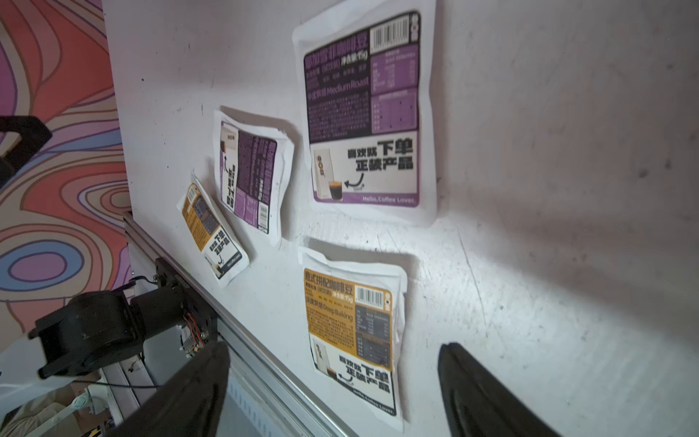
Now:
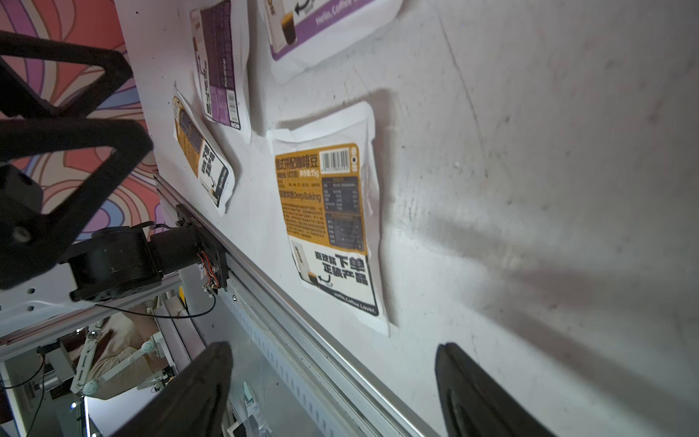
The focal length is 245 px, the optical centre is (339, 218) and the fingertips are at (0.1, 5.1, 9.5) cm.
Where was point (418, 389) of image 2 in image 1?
out of view
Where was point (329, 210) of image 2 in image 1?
[360, 330]
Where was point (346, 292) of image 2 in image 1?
[366, 393]
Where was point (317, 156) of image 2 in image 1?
[352, 287]
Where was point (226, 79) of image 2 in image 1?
[260, 194]
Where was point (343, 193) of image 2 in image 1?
[375, 322]
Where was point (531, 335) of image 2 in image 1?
out of view
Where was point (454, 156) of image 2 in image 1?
[464, 316]
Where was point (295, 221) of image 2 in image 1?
[321, 326]
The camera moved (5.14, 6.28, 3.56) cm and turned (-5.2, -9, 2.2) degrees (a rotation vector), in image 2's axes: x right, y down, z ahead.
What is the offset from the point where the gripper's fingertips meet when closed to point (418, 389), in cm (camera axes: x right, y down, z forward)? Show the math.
In image 1: out of view, so can't triangulate
Depth by eye ≈ 15.0 cm
Right of the camera ≈ 4.9 cm
Down from the camera ≈ 9.8 cm
From the fingertips = (right, down, depth) − fingertips = (4.9, 9.8, 15.0) − (0.1, 5.1, 9.5) = (4.8, 4.7, 5.5) cm
If I closed now, would that point be between the fingertips? no
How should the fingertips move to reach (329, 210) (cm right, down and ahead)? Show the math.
In image 1: (360, 330)
Lens distortion: small, but non-square pixels can throw off triangulation
Depth by eye ≈ 14.6 cm
Right of the camera = (x − centre x) × depth / focal length = (329 − 339) × 14.6 / 245 = -0.6 cm
Down from the camera = (y − centre y) × depth / focal length = (210 − 218) × 14.6 / 245 = -0.5 cm
From the fingertips = (right, down, depth) − fingertips = (-0.6, -0.5, 14.6) − (0.1, 5.1, 9.5) = (-0.7, -5.6, 5.1) cm
If I closed now, would that point be between the fingertips? no
